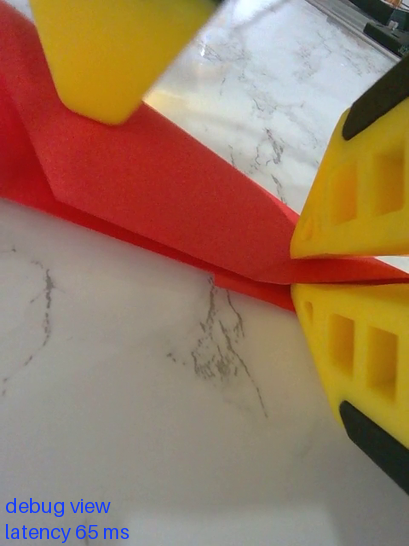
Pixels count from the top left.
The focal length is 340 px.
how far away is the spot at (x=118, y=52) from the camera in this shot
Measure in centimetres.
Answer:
6.4 cm
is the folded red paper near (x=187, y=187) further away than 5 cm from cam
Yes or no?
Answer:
Yes
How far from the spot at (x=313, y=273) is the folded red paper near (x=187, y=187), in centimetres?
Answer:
4.1 cm
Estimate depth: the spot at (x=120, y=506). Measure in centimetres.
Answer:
5.1 cm
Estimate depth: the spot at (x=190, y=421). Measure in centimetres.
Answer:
6.2 cm
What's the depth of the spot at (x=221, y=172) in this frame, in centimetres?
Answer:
9.7 cm
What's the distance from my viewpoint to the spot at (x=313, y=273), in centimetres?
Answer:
8.7 cm
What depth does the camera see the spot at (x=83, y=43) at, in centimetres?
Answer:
6.2 cm
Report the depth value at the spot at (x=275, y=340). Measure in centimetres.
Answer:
7.8 cm
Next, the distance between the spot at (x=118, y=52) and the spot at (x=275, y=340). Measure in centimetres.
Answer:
6.9 cm
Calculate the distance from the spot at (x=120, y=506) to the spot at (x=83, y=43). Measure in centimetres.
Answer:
8.1 cm
